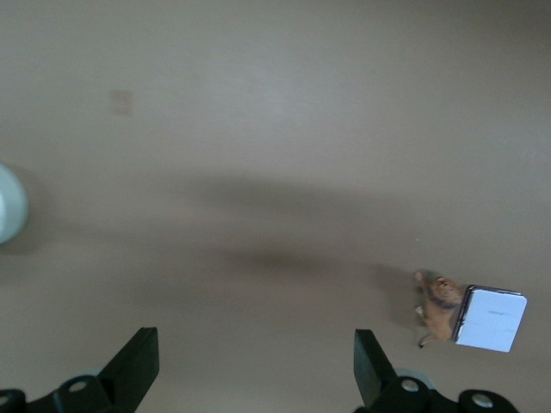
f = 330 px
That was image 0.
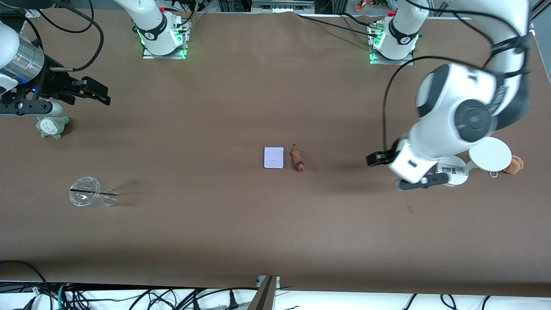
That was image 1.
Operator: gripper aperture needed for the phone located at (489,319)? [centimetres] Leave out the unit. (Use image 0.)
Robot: 8.3
